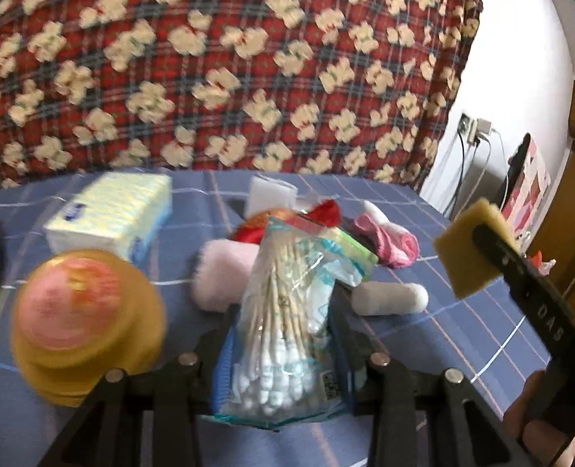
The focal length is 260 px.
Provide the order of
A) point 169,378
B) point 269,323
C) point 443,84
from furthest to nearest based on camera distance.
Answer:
point 443,84 → point 269,323 → point 169,378

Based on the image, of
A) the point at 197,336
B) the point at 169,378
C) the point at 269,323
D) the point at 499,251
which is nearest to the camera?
the point at 169,378

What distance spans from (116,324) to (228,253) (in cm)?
11.5

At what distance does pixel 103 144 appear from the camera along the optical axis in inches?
12.83

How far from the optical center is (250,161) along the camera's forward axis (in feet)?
1.59

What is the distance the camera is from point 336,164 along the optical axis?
56.2 centimetres

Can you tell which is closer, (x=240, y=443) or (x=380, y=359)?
(x=380, y=359)

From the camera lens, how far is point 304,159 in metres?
0.53

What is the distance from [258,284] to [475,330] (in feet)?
0.97

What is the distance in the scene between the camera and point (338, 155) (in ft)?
1.81

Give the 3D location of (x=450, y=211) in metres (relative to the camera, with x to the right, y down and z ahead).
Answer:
(0.640, -0.096, 0.850)

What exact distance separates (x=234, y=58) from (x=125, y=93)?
0.18 meters

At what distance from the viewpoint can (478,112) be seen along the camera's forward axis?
0.64m

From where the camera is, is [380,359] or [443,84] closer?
[380,359]

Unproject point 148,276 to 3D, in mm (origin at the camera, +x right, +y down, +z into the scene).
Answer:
(-128, 38, 206)

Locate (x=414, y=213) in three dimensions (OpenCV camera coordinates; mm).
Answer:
(277, -46, 506)

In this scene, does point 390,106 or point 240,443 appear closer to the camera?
point 240,443

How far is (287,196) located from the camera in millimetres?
299

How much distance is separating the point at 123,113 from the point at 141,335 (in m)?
0.37

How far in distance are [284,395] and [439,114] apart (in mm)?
723

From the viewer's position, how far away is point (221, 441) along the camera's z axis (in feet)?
0.35

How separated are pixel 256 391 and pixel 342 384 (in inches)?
1.22

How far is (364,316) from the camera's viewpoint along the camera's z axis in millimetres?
228
